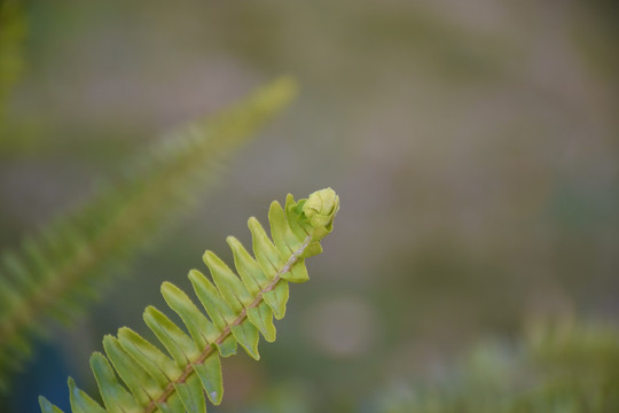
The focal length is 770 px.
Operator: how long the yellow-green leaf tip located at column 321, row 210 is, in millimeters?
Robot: I'd put the yellow-green leaf tip located at column 321, row 210 at 14 mm.
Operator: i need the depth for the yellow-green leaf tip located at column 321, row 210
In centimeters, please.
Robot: Estimated at 22.0 cm.
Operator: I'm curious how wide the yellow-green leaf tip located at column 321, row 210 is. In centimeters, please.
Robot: My estimate is 1.0 cm.
